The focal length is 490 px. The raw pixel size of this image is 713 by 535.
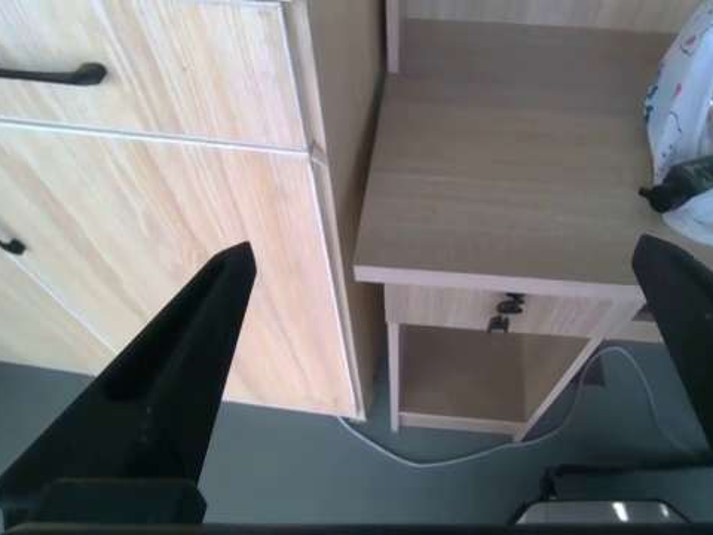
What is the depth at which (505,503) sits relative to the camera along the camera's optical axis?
37.96 inches

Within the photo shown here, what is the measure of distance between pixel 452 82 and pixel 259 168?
325 millimetres

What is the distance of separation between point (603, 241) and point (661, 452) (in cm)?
76.6

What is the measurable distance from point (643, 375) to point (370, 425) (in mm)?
640

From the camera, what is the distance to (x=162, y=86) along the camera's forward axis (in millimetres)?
396

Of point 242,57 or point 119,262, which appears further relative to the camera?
point 119,262

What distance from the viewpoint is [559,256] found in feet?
1.574

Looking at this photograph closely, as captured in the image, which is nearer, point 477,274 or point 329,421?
point 477,274

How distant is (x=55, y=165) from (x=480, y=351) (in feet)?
2.673

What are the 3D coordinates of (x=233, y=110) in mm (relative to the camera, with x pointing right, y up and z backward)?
(-96, 122, -401)

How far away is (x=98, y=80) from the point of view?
392mm

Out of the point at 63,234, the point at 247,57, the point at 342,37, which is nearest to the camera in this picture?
the point at 247,57

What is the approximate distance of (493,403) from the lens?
970 mm

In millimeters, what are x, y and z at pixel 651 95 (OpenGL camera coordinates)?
(347, 203, -565)

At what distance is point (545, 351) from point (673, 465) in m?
0.445

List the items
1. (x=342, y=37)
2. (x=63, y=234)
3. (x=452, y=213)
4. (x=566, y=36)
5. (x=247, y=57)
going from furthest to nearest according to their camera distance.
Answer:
(x=566, y=36) > (x=63, y=234) > (x=452, y=213) > (x=342, y=37) > (x=247, y=57)

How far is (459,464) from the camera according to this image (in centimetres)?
101.4

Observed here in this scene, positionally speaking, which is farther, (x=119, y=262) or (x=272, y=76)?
(x=119, y=262)

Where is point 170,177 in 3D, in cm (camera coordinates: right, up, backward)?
(-17.5, 8.4, -48.2)

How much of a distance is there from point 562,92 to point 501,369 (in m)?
0.583

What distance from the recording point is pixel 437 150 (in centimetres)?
57.3

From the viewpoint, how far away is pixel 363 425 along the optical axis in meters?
1.076

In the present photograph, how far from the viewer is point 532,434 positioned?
103.6 centimetres
